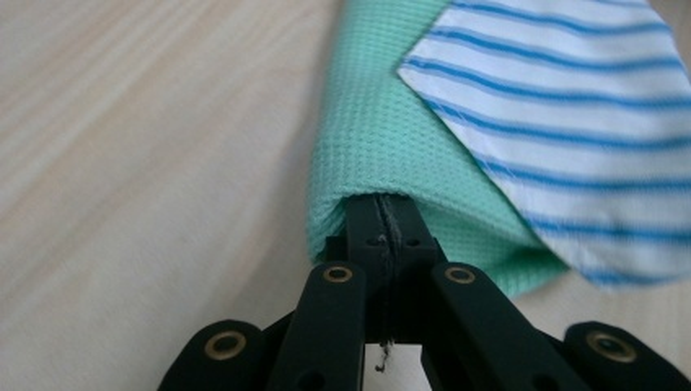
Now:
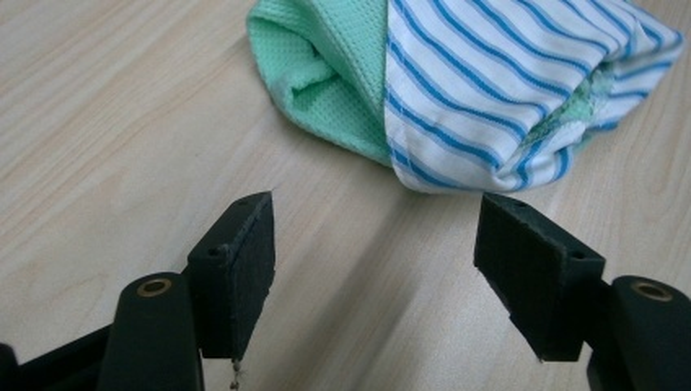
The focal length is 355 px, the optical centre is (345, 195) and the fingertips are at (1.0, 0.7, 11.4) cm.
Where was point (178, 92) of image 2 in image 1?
[156, 158]
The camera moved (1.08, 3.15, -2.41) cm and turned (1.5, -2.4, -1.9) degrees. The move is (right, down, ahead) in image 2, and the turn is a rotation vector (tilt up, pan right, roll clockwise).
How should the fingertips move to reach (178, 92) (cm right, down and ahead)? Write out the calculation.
Match in image 1: (156, 158)
Lens distortion: small
Corrected for the turn = (156, 158) rotated by (-1.5, 2.4, 1.9) degrees = (176, 162)
Parallax in y = 162 - 92 = 70 px
Pixels from centre = 162 - 195 = -33 px
Depth = (focal length × move down - pixels from centre × move ahead) / parallax = (355 × 3.15 - (-33) × (-2.41)) / 70 = (1118.25 - 79.53) / 70 = 1038.72 / 70 = 14.8 cm
Right of the camera = (x - centre x) × depth / focal length = (178 - 345) × 14.8 / 355 = -7.0 cm
Down from the camera = (y - centre y) × depth / focal length = (92 - 195) × 14.8 / 355 = -4.3 cm
Offset = (right, down, depth) - fingertips = (-7.0, -4.3, 14.8) - (1.0, 0.7, 11.4) = (-8.0, -5.0, 3.4) cm
Between the fingers? no
